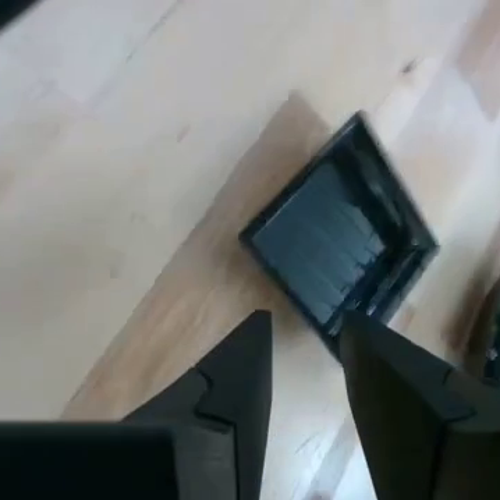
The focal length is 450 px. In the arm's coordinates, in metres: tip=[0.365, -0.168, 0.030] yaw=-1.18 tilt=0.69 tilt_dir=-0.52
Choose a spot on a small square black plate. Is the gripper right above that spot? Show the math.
Small square black plate: at (339, 238)
Spot straight below the gripper: (236, 322)
Error right in the image ≈ 0.033 m
Error up in the image ≈ 0.027 m
Image right, in the arm's axes = (cos(yaw), sin(yaw)) = (cos(-1.18), sin(-1.18)) = (0.381, -0.925)
Image up, in the arm's axes = (-sin(yaw), cos(yaw)) = (0.925, 0.381)
Move = error right × image right + error up × image up = 0.033 × (0.381, -0.925) + 0.027 × (0.925, 0.381) = (0.038, -0.020) m
Goal = tip + move = (0.365, -0.168) + (0.038, -0.020) = (0.403, -0.188) m
Distance to move = √(0.038² + (-0.020)²) = 0.043 m
Lined up (within 0.02 m)? 0.043 ≥ 0.02, so no
